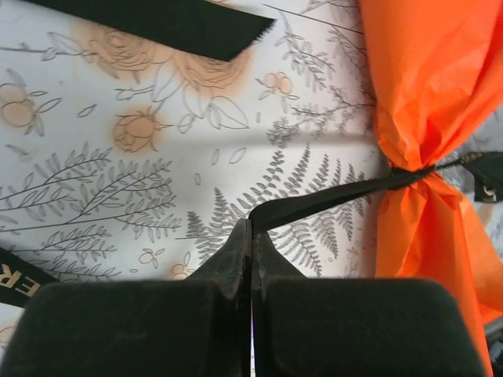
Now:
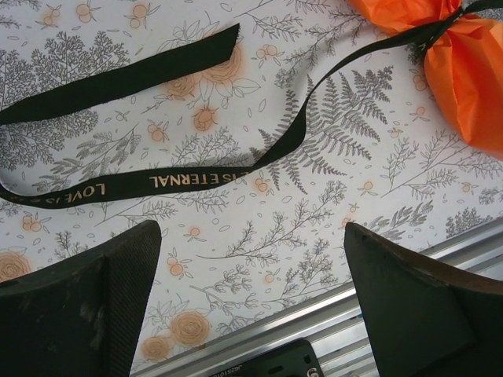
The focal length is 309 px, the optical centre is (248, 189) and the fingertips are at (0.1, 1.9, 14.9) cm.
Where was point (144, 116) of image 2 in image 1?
[3, 58]
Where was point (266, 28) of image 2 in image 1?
[293, 52]
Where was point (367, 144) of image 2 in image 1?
[324, 257]
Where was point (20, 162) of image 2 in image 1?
out of view
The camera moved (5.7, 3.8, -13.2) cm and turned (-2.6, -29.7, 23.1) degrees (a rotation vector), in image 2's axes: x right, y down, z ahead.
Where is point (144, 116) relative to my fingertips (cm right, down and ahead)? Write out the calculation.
Same point in image 1: (3, 58)
Lens distortion: small
With the camera's turn undone = (3, 58) rotated by (2.6, 29.7, -23.1) degrees = (171, 130)
Disparity in x = 171 - 144 = 27 px
Pixels from centre = 171 - 248 = -77 px
Depth = (focal length × move right - pixels from centre × move ahead) / disparity = (309 × 5.7 - (-77) × (-13.2)) / 27 = (1761.3 - 1016.4) / 27 = 744.9 / 27 = 27.6 cm
Right of the camera = (x - centre x) × depth / focal length = (144 - 248) × 27.6 / 309 = -9.3 cm
Down from the camera = (y - centre y) × depth / focal length = (116 - 189) × 27.6 / 309 = -6.5 cm
Offset = (right, down, depth) - fingertips = (-9.3, -6.5, 27.6) - (0.1, 1.9, 14.9) = (-9.4, -8.4, 12.7) cm
Between the fingers? no
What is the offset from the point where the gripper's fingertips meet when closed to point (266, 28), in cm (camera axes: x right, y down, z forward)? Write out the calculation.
Same point in image 1: (293, 52)
Lens distortion: small
With the camera's turn undone = (293, 52) rotated by (2.6, 29.7, -23.1) degrees = (404, -38)
Disparity in x = 404 - 266 = 138 px
Pixels from centre = 404 - 248 = 156 px
Depth = (focal length × move right - pixels from centre × move ahead) / disparity = (309 × 5.7 - 156 × (-13.2)) / 138 = (1761.3 - (-2059.2)) / 138 = 3820.5 / 138 = 27.7 cm
Right of the camera = (x - centre x) × depth / focal length = (266 - 248) × 27.7 / 309 = 1.6 cm
Down from the camera = (y - centre y) × depth / focal length = (28 - 189) × 27.7 / 309 = -14.4 cm
Offset = (right, down, depth) - fingertips = (1.6, -14.4, 27.7) - (0.1, 1.9, 14.9) = (1.5, -16.3, 12.8) cm
Between the fingers? no
